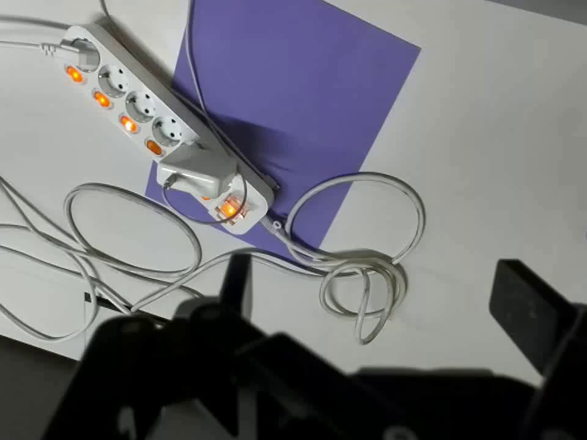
The surface at 451,263 sits 23.8 in from the camera.
The distance between the lens and the purple sheet at pixel 301,91 is 21.2 in.
The z-distance from the camera to the corded white plug at pixel 75,55 is 20.1 in.
Going straight from the corded white plug at pixel 75,55 to the purple sheet at pixel 301,91 covers 10.3 in.
The camera is separated from the white adapter at pixel 200,168 by 19.5 in.
Subtracting the depth of the surface at 443,21 from that of the surface at 560,263 gives 3.8 in.
